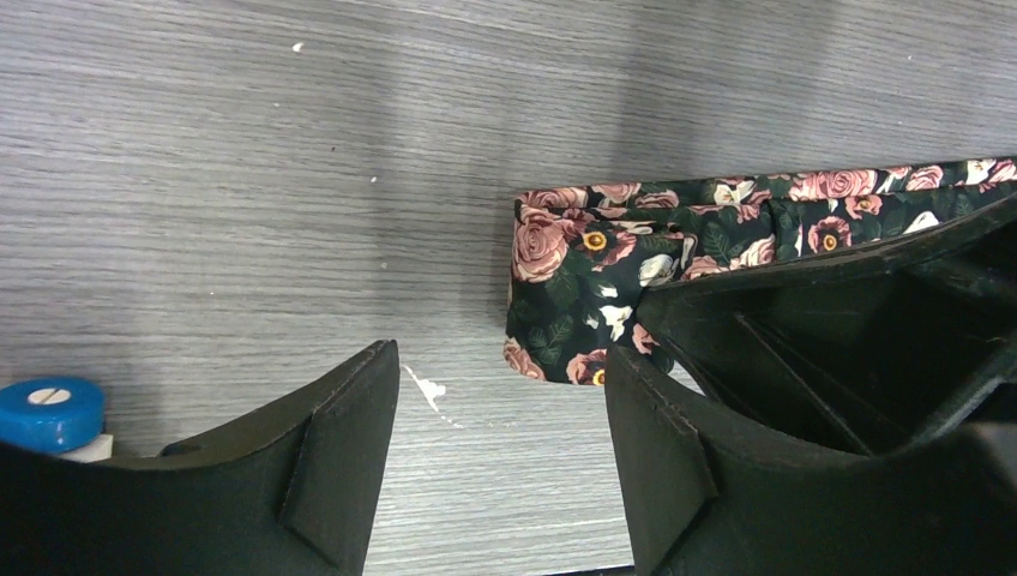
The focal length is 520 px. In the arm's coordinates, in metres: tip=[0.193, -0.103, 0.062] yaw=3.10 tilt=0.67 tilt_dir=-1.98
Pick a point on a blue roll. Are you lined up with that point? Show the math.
Blue roll: pixel (50, 407)
Going straight down, the gripper lands at: (465, 305)
Error right in the picture ≈ -0.129 m
Error up in the picture ≈ -0.016 m
Picture right, in the arm's axes = (cos(yaw), sin(yaw)) = (cos(3.10), sin(3.10)) = (-0.999, 0.042)
Picture up, in the arm's axes = (-sin(yaw), cos(yaw)) = (-0.042, -0.999)
Move = error right · picture right + error up · picture up = -0.129 · (-0.999, 0.042) + (-0.016) · (-0.042, -0.999) = (0.130, 0.011) m
New position = tip + move = (0.193, -0.103) + (0.130, 0.011) = (0.323, -0.092) m
Distance to move = √(0.130² + 0.011²) = 0.130 m
Lined up (within 0.02 m)? 0.130 ≥ 0.02, so no
